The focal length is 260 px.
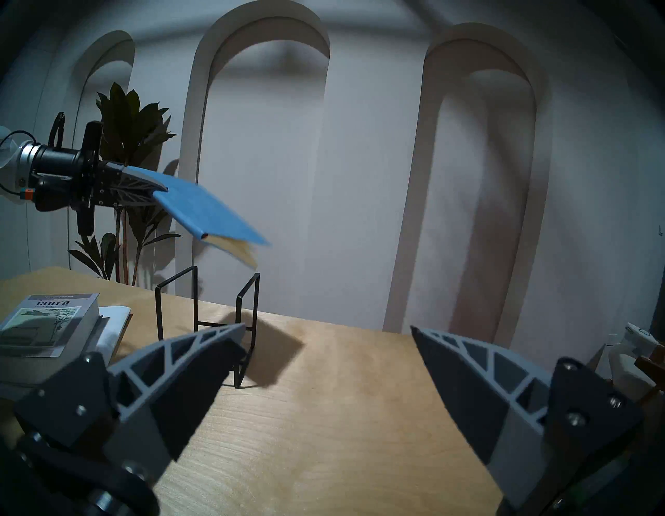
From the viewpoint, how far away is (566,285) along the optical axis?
4.203ft

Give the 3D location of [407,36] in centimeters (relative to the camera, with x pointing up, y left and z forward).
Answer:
(116.9, -41.7, 115.4)

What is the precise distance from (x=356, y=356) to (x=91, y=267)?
5.028 feet

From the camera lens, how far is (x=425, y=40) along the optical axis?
114.8cm

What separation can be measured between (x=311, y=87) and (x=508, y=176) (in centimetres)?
130.7

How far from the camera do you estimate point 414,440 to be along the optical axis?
28.5 cm

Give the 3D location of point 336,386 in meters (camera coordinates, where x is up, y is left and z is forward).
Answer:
(-0.196, -0.011, 0.375)

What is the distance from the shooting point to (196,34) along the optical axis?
122.3cm

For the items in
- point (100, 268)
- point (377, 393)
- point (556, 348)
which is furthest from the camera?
point (556, 348)

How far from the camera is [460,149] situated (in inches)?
55.64

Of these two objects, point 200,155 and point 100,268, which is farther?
point 200,155

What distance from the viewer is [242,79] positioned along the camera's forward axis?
4.731 ft

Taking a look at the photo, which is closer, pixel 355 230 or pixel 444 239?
pixel 355 230

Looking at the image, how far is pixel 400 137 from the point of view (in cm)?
125.2

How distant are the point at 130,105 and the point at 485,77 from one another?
1.977 m

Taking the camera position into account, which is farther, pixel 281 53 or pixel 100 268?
pixel 281 53

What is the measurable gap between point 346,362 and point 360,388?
67mm

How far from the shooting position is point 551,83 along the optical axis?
1.109m

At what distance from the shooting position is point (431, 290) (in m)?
1.562

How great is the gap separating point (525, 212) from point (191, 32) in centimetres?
230.6

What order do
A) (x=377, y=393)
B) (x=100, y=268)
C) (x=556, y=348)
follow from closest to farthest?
(x=377, y=393) → (x=100, y=268) → (x=556, y=348)

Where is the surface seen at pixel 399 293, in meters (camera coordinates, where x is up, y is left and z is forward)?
(-0.228, -0.448, 1.580)

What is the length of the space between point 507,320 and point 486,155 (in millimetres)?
1010
